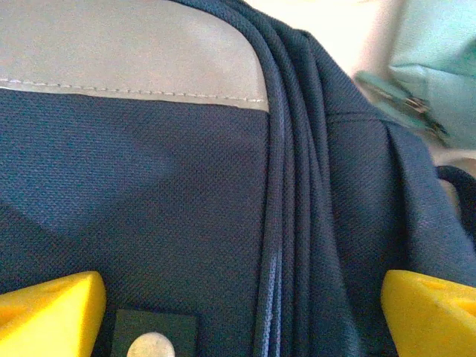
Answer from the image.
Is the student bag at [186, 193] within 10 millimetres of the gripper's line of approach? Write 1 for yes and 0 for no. 0
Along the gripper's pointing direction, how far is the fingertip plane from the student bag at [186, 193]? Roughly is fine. approx. 15 millimetres
